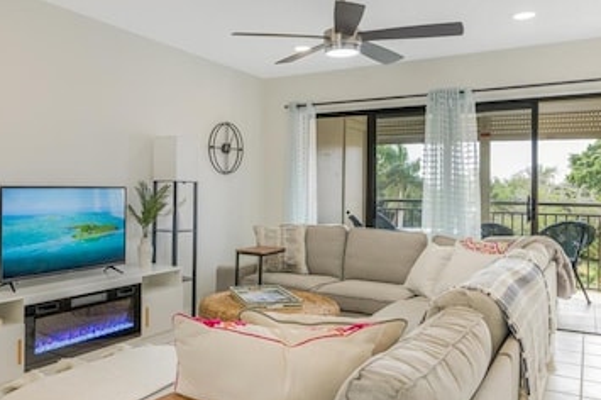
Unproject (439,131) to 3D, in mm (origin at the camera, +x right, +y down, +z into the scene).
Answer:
(1285, -634, 5323)

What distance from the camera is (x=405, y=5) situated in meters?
3.91

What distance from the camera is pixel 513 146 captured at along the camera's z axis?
5299 mm

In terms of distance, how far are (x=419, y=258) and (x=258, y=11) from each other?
2.31 meters

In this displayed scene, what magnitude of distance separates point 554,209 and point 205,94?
3909 millimetres

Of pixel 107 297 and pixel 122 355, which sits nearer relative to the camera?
pixel 122 355

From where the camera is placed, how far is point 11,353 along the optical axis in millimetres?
3108

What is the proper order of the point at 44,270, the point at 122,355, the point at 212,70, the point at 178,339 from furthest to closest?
1. the point at 212,70
2. the point at 44,270
3. the point at 122,355
4. the point at 178,339

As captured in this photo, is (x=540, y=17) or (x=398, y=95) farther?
(x=398, y=95)

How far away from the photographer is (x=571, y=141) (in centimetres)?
577

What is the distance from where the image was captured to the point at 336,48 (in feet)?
11.6

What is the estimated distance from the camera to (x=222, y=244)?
5.67m

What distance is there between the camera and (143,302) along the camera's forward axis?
4.12 metres

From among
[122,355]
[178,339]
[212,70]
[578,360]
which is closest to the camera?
[178,339]

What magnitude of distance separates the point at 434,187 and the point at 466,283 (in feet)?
11.4

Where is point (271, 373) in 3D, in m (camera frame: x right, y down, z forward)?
(-0.07, 0.42, 1.32)

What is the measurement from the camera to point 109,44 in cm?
430

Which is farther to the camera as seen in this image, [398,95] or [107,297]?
[398,95]

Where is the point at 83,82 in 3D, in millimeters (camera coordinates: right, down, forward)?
(-1626, -877, 4090)

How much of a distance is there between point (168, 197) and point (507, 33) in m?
3.11

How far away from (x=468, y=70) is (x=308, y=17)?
1.90 meters

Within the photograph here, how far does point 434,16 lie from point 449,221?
1.93m

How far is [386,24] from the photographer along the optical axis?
4322mm
